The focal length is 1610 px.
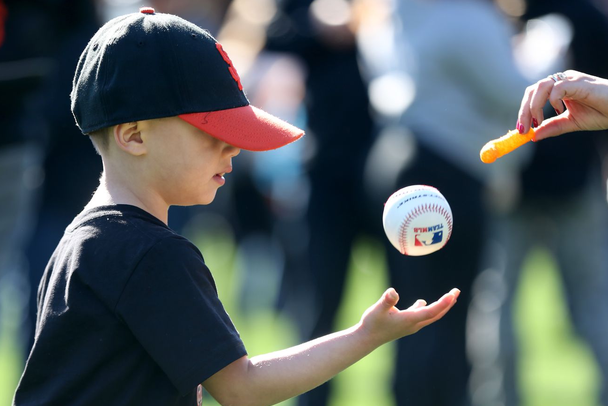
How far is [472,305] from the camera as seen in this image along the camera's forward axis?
8843 mm

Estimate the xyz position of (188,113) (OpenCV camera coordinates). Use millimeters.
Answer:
(-320, -248, 4477)

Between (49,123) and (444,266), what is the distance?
2.54 metres

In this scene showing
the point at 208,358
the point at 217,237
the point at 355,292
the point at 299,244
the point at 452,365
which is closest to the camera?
the point at 208,358

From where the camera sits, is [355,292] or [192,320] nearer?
[192,320]

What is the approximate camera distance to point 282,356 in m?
4.33

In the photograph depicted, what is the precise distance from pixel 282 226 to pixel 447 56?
4.66 m

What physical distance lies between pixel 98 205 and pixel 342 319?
5129 mm

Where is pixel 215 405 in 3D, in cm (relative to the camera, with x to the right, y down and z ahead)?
(-55, 125, 995)

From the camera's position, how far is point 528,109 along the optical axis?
5.07 m

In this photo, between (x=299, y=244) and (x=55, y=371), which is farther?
(x=299, y=244)

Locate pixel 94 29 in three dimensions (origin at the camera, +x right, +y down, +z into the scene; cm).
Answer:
(-123, -102, 949)

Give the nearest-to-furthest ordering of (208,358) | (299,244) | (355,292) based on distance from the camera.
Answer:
(208,358) → (299,244) → (355,292)

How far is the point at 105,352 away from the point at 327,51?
619cm

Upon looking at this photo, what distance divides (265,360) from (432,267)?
3.82 metres

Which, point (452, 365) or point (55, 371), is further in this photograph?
point (452, 365)

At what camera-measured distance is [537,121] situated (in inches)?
198

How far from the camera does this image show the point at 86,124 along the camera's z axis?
4.61 metres

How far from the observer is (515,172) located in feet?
30.9

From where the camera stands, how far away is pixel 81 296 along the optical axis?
4.16m

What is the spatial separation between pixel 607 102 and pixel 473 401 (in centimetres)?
385

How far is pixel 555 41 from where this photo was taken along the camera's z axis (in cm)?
919

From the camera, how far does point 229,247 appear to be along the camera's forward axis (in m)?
18.8
